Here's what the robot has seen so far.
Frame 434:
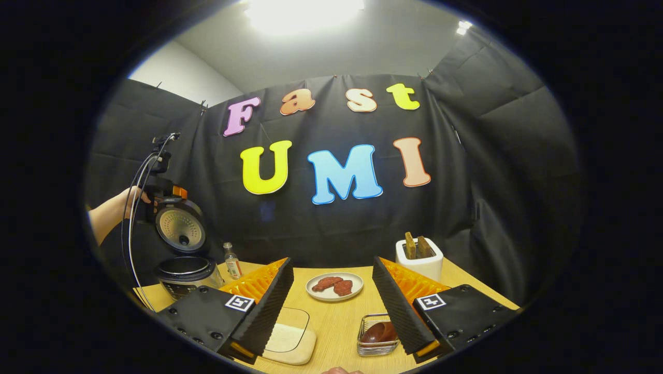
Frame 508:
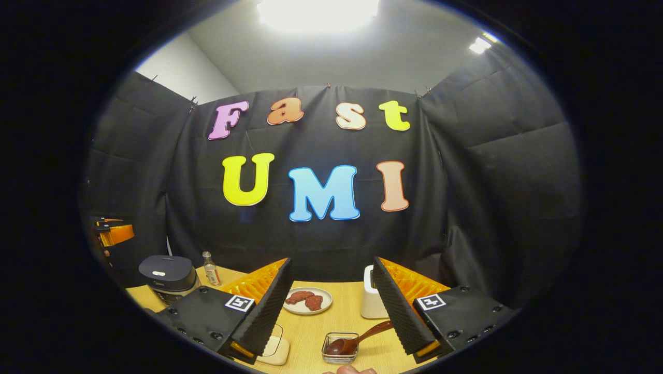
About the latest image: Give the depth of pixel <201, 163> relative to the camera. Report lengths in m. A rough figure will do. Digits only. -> 0.75
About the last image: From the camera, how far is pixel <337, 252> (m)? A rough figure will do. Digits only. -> 0.79
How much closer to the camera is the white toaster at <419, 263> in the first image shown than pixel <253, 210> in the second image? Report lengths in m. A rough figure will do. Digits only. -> 0.46
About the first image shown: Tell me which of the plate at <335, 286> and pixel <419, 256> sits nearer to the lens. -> pixel <419, 256>
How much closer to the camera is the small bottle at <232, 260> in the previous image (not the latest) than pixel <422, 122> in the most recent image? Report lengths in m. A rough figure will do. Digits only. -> 0.38
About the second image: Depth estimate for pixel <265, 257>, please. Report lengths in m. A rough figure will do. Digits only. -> 0.76
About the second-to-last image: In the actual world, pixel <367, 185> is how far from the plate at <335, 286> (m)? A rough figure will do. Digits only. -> 0.53
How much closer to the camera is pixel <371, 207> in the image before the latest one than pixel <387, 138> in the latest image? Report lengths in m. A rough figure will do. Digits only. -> 0.12
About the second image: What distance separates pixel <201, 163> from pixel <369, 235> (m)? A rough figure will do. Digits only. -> 1.08
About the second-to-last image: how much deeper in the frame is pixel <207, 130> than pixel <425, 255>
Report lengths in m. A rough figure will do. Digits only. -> 0.52
